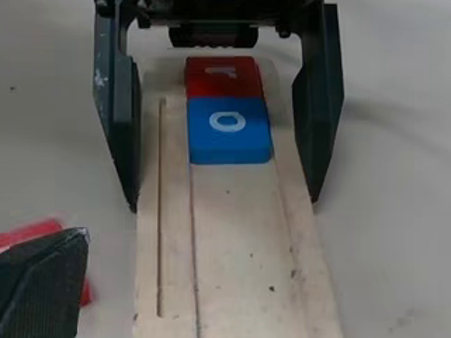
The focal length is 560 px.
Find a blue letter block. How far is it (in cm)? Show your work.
Location: (226, 125)
Edges: (188, 130), (269, 130)
Span in the image = 269 − 188 = 81 px
Actual span ≈ 3.1 cm
Distance from the camera = focal length × actual span / span in the image = 560 × 3.1 / 81 = 21.4 cm
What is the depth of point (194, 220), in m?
0.189
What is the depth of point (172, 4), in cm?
19.9
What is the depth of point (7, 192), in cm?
19.3
